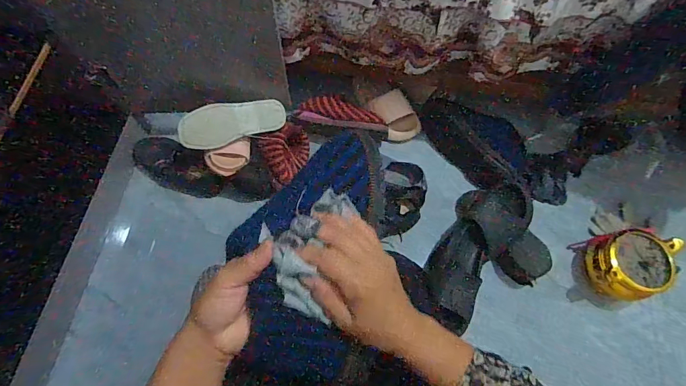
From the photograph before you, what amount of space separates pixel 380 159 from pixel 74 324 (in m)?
0.75

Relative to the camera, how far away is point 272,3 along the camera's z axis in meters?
0.69

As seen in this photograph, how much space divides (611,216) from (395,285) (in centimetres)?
83.1

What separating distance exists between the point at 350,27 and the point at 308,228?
527 millimetres

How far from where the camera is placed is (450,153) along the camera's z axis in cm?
95.6

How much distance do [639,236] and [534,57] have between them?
0.43 metres

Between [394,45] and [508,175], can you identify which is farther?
[508,175]

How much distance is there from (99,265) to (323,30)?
2.313ft

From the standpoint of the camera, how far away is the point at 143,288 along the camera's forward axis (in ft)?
2.89

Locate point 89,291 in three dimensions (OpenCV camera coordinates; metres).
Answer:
(-0.551, 0.214, 0.833)

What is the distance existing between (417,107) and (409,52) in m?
0.18

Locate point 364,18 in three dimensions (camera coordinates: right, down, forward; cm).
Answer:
(4.1, -32.8, 72.1)

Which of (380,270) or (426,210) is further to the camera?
(426,210)

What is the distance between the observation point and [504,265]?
85.9 cm

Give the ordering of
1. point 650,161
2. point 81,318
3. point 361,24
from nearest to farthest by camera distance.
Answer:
point 361,24, point 81,318, point 650,161

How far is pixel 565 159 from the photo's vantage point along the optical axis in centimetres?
92.6

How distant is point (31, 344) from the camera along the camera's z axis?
758mm

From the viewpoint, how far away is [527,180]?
2.977 ft

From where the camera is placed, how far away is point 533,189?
0.92m

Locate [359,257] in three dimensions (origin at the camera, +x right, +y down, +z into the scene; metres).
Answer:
(0.015, 0.057, 0.339)

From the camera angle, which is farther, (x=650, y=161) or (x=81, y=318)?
(x=650, y=161)

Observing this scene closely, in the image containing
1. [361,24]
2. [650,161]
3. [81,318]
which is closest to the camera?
[361,24]

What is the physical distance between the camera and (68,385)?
781mm
